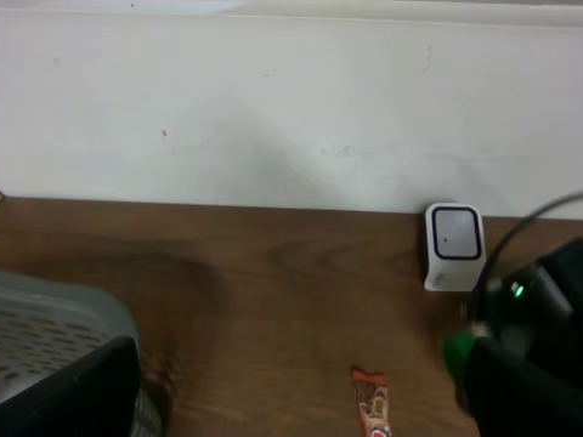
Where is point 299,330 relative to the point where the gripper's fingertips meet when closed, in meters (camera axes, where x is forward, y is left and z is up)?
(0.497, -0.011, -0.135)

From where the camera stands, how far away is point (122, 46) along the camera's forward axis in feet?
1.601

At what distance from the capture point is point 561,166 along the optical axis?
23.93 inches

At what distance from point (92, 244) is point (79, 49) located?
33.3 centimetres

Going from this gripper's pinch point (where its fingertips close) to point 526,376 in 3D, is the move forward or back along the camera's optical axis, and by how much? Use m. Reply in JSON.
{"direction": "back", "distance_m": 0.025}

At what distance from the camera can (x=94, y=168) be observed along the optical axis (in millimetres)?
674

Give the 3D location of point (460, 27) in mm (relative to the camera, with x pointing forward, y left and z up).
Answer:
(439, -191, 216)

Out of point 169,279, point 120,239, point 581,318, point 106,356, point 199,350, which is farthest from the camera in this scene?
point 120,239

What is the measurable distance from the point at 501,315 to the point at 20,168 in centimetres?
76.2

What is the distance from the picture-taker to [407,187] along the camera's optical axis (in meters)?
0.669

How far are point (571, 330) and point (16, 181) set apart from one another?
836 mm

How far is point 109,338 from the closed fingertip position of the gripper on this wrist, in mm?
280

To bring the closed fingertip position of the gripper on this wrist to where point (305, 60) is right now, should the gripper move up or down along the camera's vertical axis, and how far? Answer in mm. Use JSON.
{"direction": "up", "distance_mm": 229}

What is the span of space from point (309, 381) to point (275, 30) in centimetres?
45.7

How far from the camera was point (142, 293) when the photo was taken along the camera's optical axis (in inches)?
24.88

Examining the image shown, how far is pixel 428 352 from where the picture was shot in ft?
1.874

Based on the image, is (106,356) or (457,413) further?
(457,413)

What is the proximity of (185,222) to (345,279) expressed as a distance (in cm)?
30.2

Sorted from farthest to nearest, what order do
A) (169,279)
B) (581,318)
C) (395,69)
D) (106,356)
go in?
1. (169,279)
2. (395,69)
3. (581,318)
4. (106,356)

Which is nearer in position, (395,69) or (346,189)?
(395,69)

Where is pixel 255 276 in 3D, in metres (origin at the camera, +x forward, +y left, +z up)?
(0.647, 0.058, -0.094)

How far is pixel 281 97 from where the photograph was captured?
0.534 meters

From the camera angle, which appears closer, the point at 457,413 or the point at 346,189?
the point at 457,413

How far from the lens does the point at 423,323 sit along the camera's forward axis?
59.6cm

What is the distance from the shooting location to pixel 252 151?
619 millimetres

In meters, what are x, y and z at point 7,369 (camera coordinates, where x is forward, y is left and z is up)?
(0.508, 0.365, -0.195)

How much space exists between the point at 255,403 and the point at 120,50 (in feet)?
1.607
